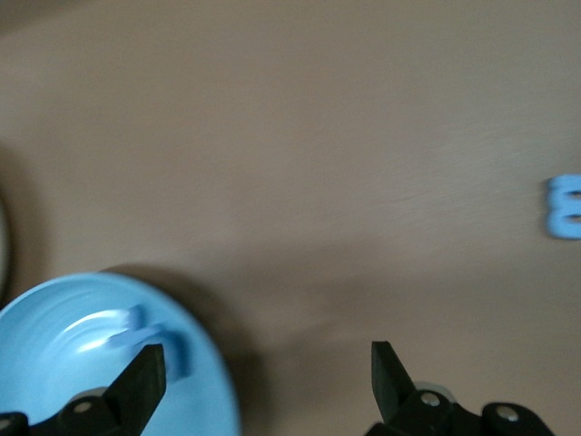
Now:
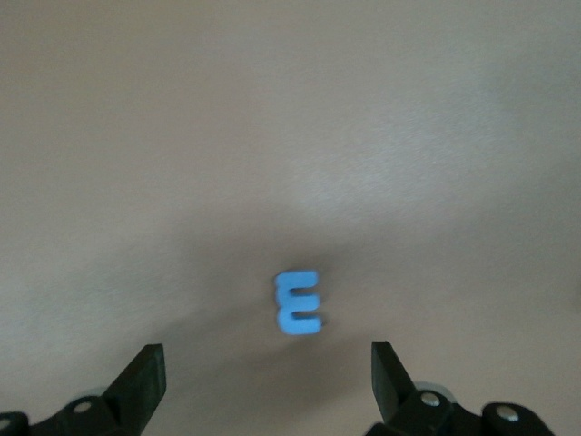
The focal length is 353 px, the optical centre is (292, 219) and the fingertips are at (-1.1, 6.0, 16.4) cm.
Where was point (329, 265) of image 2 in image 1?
out of view
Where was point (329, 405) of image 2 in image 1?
out of view
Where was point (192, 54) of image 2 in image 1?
out of view
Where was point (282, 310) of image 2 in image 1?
[554, 212]
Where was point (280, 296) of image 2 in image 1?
[555, 198]
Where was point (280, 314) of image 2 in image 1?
[550, 216]
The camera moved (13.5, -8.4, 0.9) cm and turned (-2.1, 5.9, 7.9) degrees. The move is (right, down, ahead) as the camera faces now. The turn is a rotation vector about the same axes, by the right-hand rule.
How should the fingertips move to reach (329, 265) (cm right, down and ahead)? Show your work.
Match in image 1: out of view, so can't triangulate
Estimated depth ≈ 21.3 cm
Right of the camera = (x - centre x) * depth / focal length = (329 - 292) * 21.3 / 353 = 2.2 cm
Down from the camera = (y - centre y) * depth / focal length = (265 - 219) * 21.3 / 353 = 2.8 cm
Offset = (right, down, depth) - fingertips = (2.2, 2.8, 21.3) - (-1.1, 6.0, 16.4) = (3.3, -3.2, 4.9) cm
Between the fingers? no
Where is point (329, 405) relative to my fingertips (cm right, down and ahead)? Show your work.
Match in image 1: out of view, so can't triangulate
Estimated depth ≈ 21.4 cm
Right of the camera = (x - centre x) * depth / focal length = (329 - 292) * 21.4 / 353 = 2.2 cm
Down from the camera = (y - centre y) * depth / focal length = (405 - 219) * 21.4 / 353 = 11.3 cm
Offset = (right, down, depth) - fingertips = (2.2, 11.3, 21.4) - (-1.1, 6.0, 16.4) = (3.3, 5.3, 5.0) cm
Between the fingers? no
